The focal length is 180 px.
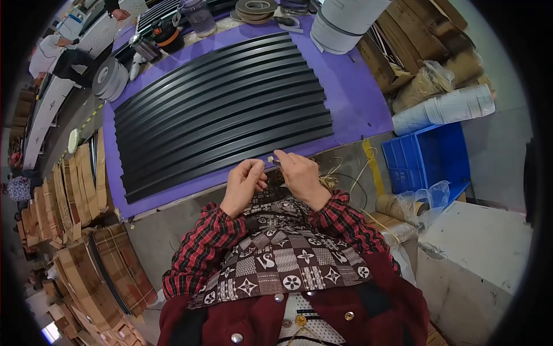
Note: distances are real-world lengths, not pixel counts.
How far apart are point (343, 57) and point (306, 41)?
15.1 cm

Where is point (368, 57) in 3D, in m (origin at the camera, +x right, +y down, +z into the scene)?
(0.831, -1.029, 1.002)

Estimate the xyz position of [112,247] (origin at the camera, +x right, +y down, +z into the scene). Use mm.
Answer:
(-1386, 580, 1049)

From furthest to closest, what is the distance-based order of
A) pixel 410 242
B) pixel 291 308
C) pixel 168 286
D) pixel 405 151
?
pixel 405 151 → pixel 410 242 → pixel 168 286 → pixel 291 308

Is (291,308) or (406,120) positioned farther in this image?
(406,120)

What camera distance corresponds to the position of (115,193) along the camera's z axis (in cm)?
55.1

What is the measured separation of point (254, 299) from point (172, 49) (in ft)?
2.90

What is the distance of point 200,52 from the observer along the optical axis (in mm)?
513

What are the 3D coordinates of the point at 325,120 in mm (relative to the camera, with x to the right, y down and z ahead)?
(179, -191, 502)

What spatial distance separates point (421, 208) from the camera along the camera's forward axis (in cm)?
77.5

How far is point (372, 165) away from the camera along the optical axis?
1.23 m

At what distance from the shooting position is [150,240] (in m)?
1.29

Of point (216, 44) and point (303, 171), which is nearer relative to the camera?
point (303, 171)

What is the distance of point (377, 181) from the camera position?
4.061 ft

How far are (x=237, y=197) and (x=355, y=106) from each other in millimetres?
486

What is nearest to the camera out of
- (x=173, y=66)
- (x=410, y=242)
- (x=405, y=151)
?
(x=173, y=66)

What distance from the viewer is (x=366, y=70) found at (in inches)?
19.80

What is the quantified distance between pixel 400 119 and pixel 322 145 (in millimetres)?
1081

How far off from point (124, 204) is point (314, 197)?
2.362ft

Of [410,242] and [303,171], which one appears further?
[410,242]

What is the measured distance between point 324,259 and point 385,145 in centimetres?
135.4

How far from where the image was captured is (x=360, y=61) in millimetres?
502

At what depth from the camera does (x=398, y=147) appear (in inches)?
39.48
